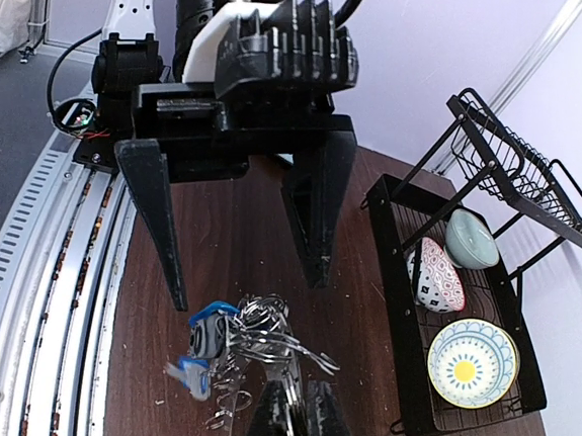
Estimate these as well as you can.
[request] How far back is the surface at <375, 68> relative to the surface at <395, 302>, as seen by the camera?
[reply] 0.220m
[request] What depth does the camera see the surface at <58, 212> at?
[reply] 0.339m
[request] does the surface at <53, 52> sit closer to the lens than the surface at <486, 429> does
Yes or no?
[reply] no
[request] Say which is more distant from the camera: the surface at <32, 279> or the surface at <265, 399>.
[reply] the surface at <32, 279>
